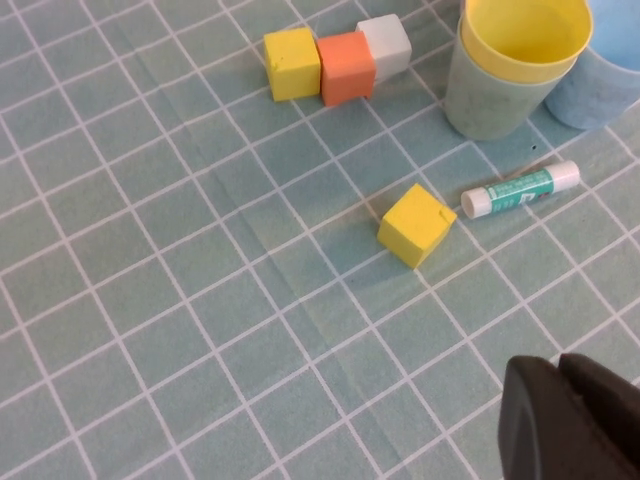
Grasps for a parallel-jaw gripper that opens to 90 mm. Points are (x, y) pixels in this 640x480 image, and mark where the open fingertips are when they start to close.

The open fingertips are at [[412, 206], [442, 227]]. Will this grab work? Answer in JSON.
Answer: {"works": false, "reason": "too_narrow"}

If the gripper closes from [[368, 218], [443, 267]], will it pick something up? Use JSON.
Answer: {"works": true}

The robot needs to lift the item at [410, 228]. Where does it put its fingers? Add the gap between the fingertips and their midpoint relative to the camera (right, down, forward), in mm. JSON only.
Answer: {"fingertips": [[380, 207], [445, 260]], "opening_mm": 58, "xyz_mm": [61, -10, 414]}

